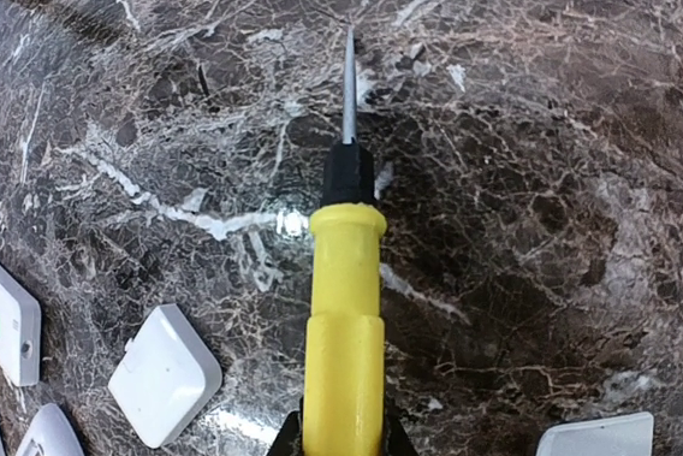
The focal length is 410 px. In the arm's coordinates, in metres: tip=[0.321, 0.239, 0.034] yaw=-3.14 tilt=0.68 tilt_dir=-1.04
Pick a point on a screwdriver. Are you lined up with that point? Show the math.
Screwdriver: at (343, 412)
Spot straight below the gripper: (342, 428)
Error right in the image ≈ 0.008 m
Error up in the image ≈ 0.011 m
Image right, in the arm's axes = (cos(yaw), sin(yaw)) = (cos(-3.14), sin(-3.14)) = (-1.000, -0.002)
Image up, in the arm's axes = (-sin(yaw), cos(yaw)) = (0.002, -1.000)
Move = error right × image right + error up × image up = 0.008 × (-1.000, -0.002) + 0.011 × (0.002, -1.000) = (-0.008, -0.011) m
New position = tip + move = (0.321, 0.239) + (-0.008, -0.011) = (0.313, 0.228) m
Distance to move = √((-0.008)² + (-0.011)²) = 0.014 m
Lined up (within 0.02 m)? 0.014 < 0.02, so yes
